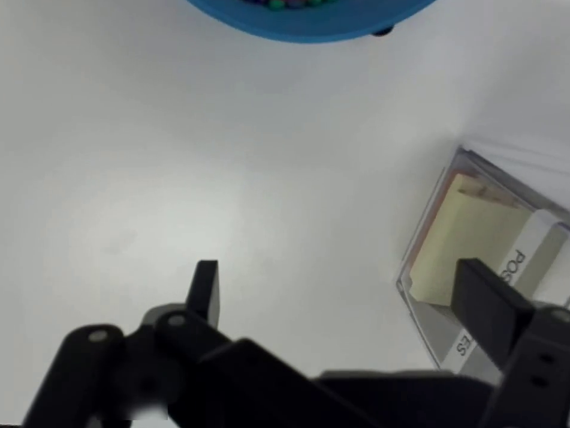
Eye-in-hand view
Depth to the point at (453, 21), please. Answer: 0.252 meters.
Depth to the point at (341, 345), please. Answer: 0.363 meters.
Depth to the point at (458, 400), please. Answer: 0.091 meters.
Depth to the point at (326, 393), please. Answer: 0.080 meters.
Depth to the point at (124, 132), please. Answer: 0.259 meters.
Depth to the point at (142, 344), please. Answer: 0.111 meters.
